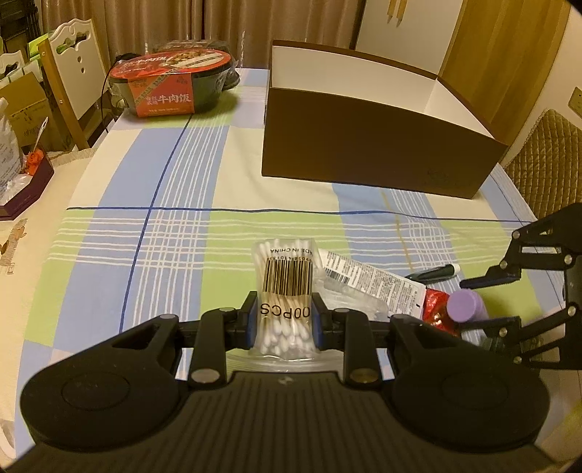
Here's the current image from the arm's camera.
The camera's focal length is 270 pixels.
In this image, the depth of the instant-meal bowl near (171, 87) is roughly 0.333 meters.
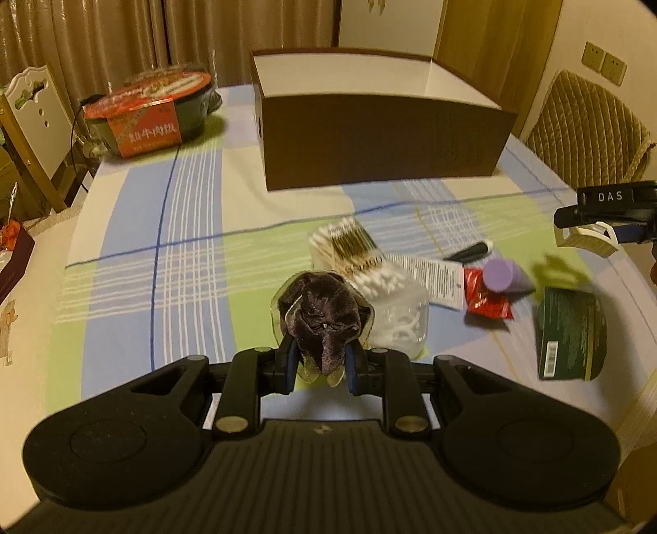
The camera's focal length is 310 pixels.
In this image, the depth of the cloth near (185, 247) is roughly 0.282 meters.
